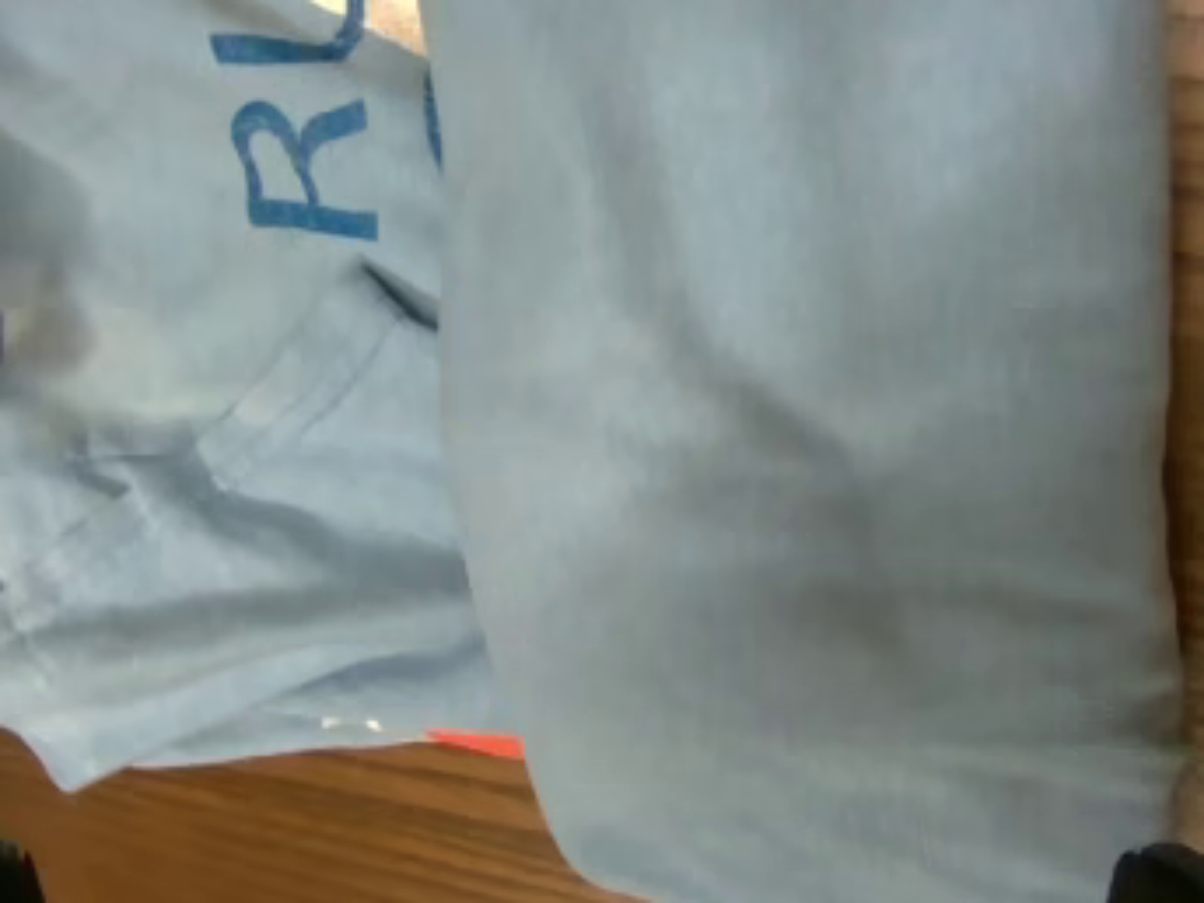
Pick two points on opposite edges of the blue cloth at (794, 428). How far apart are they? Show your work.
Real size: about 12.8 cm
Edges: (449, 436), (1160, 421)
Size in pixels = sqrt((1160 - 449)^2 + (436 - 421)^2) = 711 px
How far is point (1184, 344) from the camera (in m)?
0.187
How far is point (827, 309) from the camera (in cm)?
19.5
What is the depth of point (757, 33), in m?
0.187
